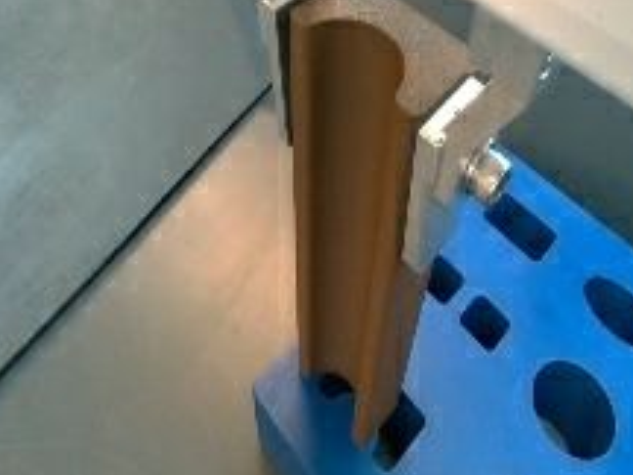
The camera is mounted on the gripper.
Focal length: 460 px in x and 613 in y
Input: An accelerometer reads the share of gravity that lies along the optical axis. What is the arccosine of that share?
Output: 43 deg.
